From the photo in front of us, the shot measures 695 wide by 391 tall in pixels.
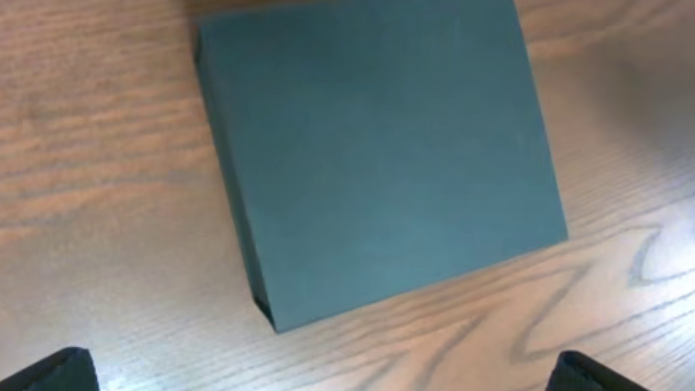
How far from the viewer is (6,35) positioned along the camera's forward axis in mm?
304

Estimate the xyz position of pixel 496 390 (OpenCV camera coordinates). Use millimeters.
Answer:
(124, 163, 415)

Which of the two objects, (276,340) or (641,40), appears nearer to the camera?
(276,340)

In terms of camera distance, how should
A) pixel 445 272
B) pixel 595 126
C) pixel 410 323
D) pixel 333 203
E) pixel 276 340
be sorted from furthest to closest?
pixel 595 126 → pixel 410 323 → pixel 276 340 → pixel 445 272 → pixel 333 203

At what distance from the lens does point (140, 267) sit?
32.7 cm

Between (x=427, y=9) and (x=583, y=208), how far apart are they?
0.247 metres

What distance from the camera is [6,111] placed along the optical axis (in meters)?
0.303

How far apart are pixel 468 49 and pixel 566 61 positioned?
17.8cm

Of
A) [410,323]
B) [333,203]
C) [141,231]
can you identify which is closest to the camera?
[333,203]

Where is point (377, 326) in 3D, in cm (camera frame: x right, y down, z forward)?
(2.2, 10.2, 38.2)

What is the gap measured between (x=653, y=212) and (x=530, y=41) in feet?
0.656

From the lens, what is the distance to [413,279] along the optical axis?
0.297m

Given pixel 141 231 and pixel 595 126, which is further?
pixel 595 126

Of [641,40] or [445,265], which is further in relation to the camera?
[641,40]

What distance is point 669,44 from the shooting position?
1.586ft

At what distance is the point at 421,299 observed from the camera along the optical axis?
39.5cm

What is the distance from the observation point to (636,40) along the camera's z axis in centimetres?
47.1

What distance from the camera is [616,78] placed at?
46.2 centimetres

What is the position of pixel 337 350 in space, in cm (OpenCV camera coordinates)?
(-0.8, 11.8, 37.2)

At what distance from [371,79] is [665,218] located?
0.350 meters

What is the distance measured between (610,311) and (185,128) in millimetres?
398

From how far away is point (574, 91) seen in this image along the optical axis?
1.465 ft

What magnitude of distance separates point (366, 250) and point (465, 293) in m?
0.154
